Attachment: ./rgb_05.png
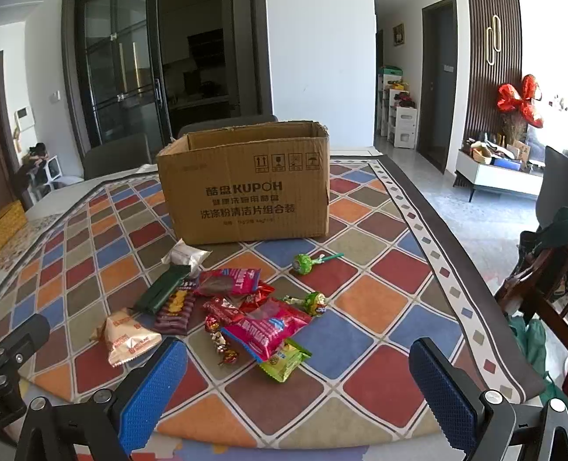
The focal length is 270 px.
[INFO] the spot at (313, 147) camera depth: 31.8 cm
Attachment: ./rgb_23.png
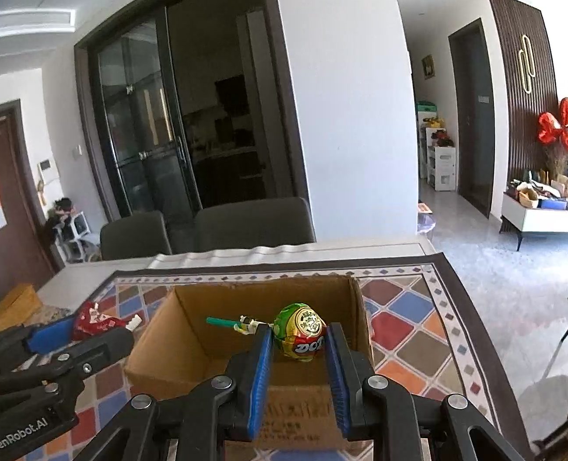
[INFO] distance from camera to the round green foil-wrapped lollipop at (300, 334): 10.6 cm
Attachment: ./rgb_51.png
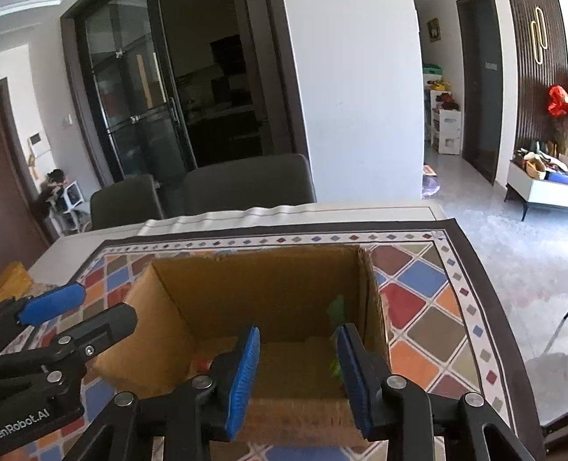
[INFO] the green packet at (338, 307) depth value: 27.7 cm
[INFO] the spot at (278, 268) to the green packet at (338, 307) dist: 8.1 cm
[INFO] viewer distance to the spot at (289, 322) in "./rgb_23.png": 11.0 cm
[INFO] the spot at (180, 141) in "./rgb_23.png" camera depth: 152.7 cm
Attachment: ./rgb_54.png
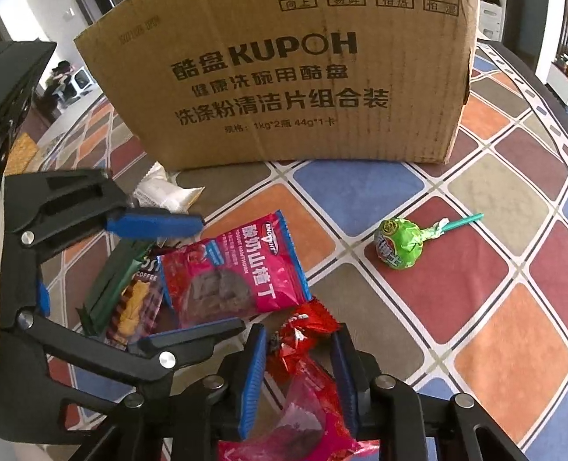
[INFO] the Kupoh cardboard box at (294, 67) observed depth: 12.2 cm
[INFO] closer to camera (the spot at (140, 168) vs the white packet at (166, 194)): the white packet at (166, 194)
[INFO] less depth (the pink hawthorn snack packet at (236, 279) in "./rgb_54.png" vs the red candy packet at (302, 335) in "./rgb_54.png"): the red candy packet
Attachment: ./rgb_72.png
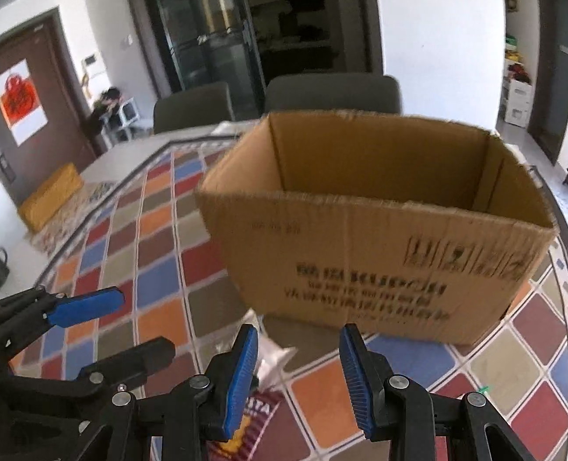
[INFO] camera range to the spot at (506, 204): 16.3 cm
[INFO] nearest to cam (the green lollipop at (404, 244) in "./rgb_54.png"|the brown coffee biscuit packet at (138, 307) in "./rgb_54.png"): the green lollipop
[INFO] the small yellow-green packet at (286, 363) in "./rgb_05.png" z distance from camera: 21.5 cm
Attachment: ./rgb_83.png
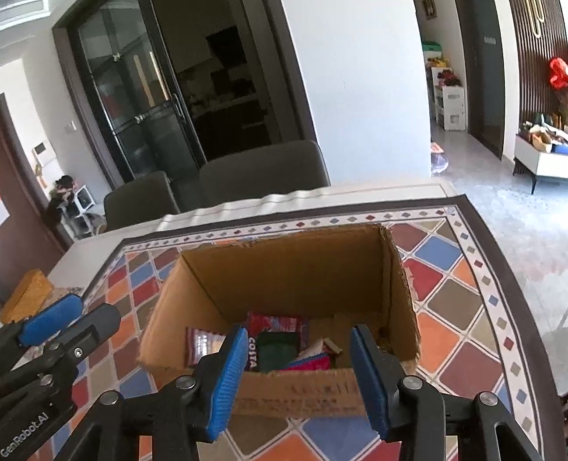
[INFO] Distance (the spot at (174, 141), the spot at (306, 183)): 127.5 cm
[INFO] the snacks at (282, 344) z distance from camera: 30.0 cm
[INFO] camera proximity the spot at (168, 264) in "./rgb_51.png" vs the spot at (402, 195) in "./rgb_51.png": the spot at (168, 264) in "./rgb_51.png"
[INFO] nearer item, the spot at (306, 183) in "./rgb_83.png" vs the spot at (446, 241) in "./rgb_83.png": the spot at (446, 241) in "./rgb_83.png"
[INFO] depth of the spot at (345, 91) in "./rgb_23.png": 117.4 cm
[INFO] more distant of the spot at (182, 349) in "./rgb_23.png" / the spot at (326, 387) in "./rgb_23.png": the spot at (182, 349) in "./rgb_23.png"
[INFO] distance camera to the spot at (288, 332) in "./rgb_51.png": 30.9 cm
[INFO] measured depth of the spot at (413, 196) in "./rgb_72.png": 26.3 cm
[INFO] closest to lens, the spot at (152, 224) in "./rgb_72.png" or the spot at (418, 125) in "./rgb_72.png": the spot at (418, 125) in "./rgb_72.png"
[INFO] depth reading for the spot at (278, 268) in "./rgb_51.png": 25.7 cm
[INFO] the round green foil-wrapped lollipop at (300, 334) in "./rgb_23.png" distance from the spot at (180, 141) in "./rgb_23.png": 167.6 cm
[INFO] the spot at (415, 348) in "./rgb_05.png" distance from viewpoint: 9.1 cm
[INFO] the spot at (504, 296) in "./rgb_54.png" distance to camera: 10.6 cm
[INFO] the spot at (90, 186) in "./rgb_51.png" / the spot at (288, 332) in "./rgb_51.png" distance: 212.5 cm
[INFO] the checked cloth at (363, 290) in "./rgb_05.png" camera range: 30.1 cm
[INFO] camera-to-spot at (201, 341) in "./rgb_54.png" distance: 10.8 cm
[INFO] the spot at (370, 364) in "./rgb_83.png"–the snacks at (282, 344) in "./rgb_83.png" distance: 23.7 cm
